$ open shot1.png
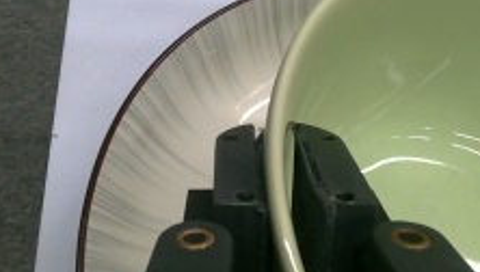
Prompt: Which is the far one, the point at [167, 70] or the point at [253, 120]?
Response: point at [253, 120]

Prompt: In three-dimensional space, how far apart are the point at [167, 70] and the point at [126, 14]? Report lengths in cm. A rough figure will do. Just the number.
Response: 6

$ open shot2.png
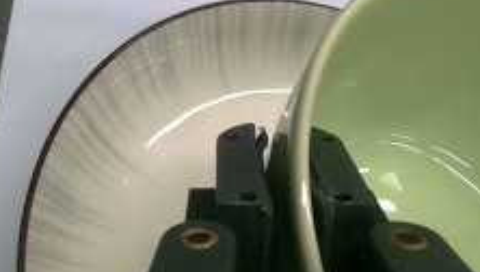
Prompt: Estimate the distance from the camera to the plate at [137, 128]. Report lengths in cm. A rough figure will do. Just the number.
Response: 14

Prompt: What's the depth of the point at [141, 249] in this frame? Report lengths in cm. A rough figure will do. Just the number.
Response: 13

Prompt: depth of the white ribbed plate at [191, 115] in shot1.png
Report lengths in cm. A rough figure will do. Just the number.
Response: 14

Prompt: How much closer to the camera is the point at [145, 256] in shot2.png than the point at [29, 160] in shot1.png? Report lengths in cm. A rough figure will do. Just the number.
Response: 64

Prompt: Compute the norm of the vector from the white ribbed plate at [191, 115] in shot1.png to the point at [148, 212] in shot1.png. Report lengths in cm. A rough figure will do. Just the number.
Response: 3

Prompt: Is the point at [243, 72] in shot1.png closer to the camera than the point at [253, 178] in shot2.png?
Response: no

